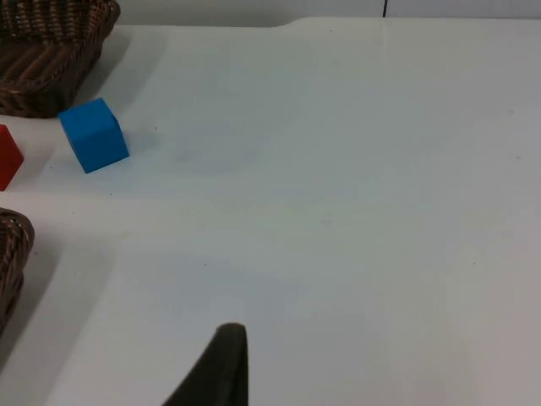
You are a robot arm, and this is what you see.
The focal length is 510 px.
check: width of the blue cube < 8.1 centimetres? yes
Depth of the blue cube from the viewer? Depth: 52.0 centimetres.
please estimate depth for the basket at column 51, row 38 Estimated at 68.8 centimetres.
